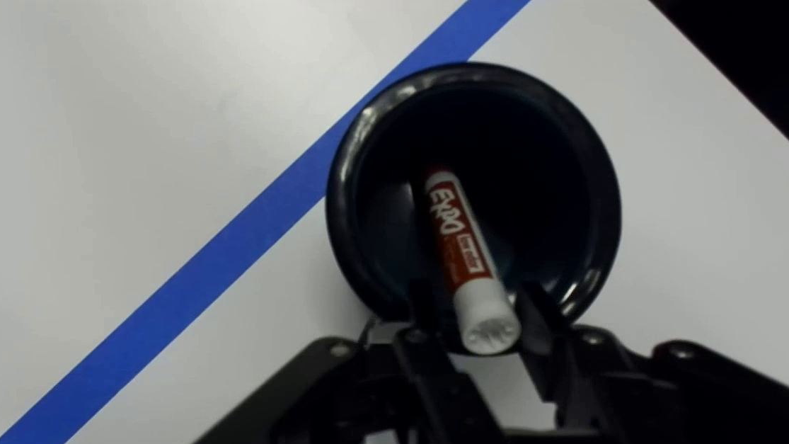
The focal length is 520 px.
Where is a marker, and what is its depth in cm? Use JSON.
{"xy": [487, 319], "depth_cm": 16.1}
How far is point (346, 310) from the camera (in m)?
0.27
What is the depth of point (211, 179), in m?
0.27
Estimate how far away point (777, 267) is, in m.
0.28
